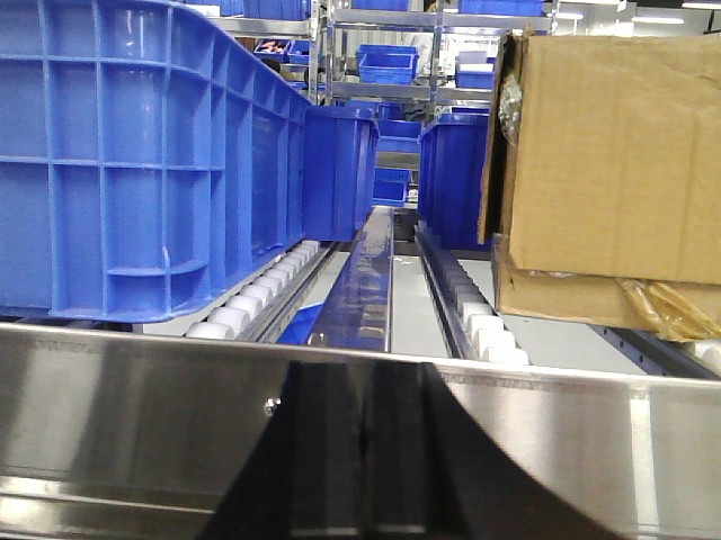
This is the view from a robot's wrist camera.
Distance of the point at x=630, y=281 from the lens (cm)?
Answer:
Roughly 37.0 cm
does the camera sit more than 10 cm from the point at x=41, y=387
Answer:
Yes
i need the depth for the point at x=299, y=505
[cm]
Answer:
Roughly 7.2 cm
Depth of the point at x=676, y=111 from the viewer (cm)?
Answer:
Roughly 34.8 cm
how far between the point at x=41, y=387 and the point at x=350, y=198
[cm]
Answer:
Roughly 51.9 cm
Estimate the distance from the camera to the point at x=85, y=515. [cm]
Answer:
Roughly 23.7 cm
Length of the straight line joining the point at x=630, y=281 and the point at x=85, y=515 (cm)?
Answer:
Roughly 33.9 cm
